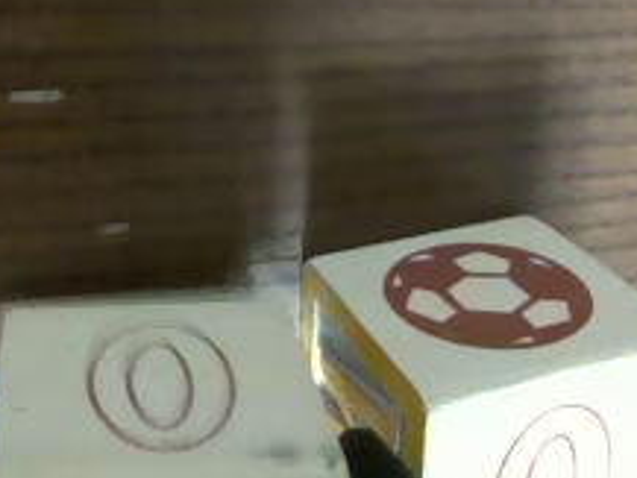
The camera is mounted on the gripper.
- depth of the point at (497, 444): 9.8 centimeters.
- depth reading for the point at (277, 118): 10.6 centimeters.
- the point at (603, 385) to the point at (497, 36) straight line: 4.0 centimeters.
